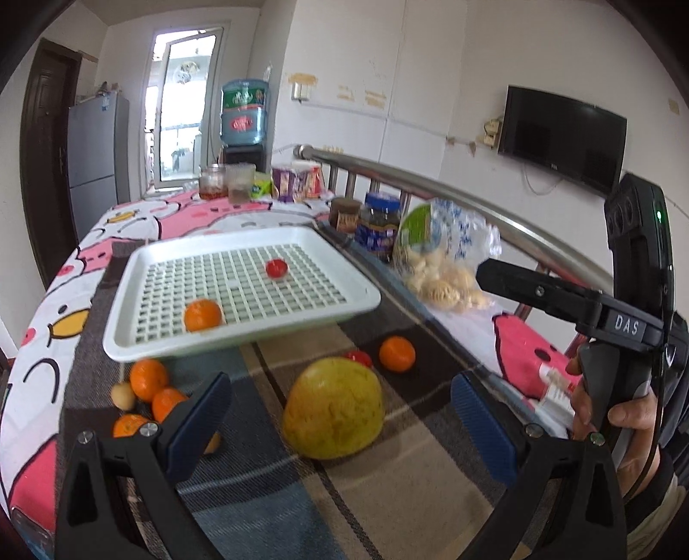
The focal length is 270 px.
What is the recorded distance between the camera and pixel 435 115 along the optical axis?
139.9 cm

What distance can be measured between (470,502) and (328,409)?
149 mm

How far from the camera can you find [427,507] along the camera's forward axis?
0.477 feet

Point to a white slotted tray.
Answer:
[129,344]

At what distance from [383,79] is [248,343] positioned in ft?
5.25

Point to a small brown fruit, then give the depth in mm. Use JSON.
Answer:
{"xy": [122, 395], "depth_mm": 159}

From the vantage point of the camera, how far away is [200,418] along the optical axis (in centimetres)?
7.8

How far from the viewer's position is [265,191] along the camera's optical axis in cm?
72.8

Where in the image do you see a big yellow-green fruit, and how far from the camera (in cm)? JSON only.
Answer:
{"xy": [335, 408], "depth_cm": 15.2}

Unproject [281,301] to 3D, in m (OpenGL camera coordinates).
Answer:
(-0.073, -0.006, -0.322)

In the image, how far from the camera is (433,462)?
0.18 m

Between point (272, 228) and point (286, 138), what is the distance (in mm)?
997

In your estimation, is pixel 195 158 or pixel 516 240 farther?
pixel 195 158

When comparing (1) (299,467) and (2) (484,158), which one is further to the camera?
(2) (484,158)

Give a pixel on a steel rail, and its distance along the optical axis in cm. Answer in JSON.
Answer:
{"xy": [451, 193], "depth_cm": 52.1}

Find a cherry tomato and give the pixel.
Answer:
[358,356]

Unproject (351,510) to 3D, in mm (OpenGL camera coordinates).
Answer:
(7, -152, -143)

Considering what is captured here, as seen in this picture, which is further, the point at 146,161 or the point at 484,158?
the point at 146,161

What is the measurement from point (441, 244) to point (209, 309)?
1.044 ft

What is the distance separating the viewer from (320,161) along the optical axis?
1.01 m

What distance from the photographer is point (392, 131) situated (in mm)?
1372

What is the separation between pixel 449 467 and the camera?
17.6 cm
